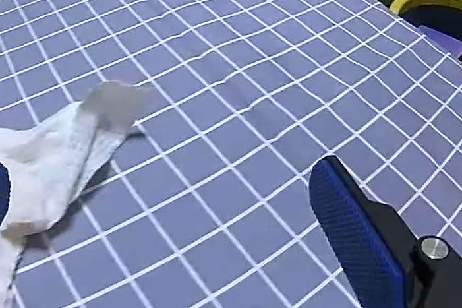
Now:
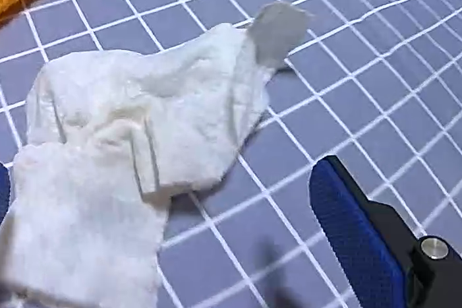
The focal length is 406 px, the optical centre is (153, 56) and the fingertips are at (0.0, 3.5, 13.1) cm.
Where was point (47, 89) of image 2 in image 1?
out of view
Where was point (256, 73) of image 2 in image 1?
[101, 140]
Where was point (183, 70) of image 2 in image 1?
[38, 141]
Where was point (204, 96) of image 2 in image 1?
[52, 160]
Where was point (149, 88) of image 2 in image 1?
[15, 155]
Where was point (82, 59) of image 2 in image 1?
out of view
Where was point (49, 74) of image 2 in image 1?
out of view
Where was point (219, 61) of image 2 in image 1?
[64, 132]
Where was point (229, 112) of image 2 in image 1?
[66, 171]
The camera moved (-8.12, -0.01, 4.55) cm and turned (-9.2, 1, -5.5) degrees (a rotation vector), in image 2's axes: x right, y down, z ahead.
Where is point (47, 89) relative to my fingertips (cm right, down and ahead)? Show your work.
In image 1: out of view, so can't triangulate
Estimated depth ≈ 15.5 cm
Right of the camera ≈ -4.2 cm
Down from the camera ≈ 1.3 cm
Offset = (right, down, depth) − fingertips = (-4.2, 1.3, 15.5) − (0.0, 3.5, 13.1) = (-4.2, -2.2, 2.4) cm
Would closing now pinch that exact spot? no
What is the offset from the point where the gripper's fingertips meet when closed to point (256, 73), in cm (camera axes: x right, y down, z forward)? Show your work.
In image 1: (101, 140)
Lens distortion: small
With the camera's turn undone = (101, 140) rotated by (9.2, -1, 5.5) degrees = (90, 68)
Parallax in x = 90 − 256 = -166 px
Pixels from centre = 90 − 153 = -63 px
Depth = (focal length × move right − pixels from centre × move ahead) / parallax = (406 × (-8.12) − (-63) × 4.55) / (-166) = (-3296.72 − (-286.65)) / (-166) = -3010.07 / (-166) = 18.1 cm
Right of the camera = (x − centre x) × depth / focal length = (256 − 153) × 18.1 / 406 = 4.6 cm
Down from the camera = (y − centre y) × depth / focal length = (73 − 56) × 18.1 / 406 = 0.8 cm
Offset = (right, down, depth) − fingertips = (4.6, 0.8, 18.1) − (0.0, 3.5, 13.1) = (4.6, -2.7, 5.0) cm
Would closing now pinch that exact spot? no
